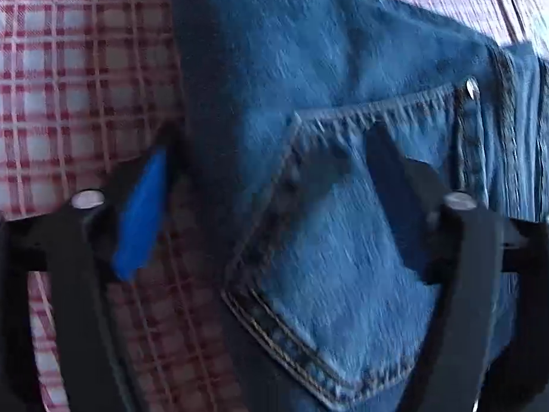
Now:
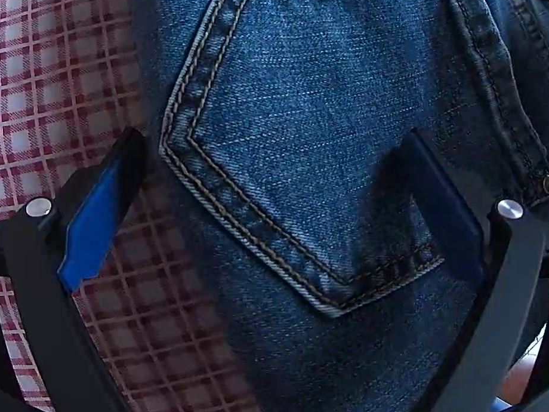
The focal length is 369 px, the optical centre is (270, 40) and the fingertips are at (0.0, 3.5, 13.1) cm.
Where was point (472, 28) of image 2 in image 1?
[467, 175]
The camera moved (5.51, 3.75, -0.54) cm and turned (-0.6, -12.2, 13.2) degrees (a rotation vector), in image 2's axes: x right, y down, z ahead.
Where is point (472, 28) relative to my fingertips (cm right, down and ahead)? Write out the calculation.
Same point in image 1: (467, 175)
Lens distortion: too large to triangulate
Depth ≈ 12.5 cm
Right of the camera ≈ 7.7 cm
Down from the camera ≈ -0.4 cm
From the fingertips = (right, down, depth) - fingertips = (7.7, -0.4, 12.5) - (0.0, 3.5, 13.1) = (7.7, -3.9, -0.6) cm
If I closed now, would that point be between the fingertips? no
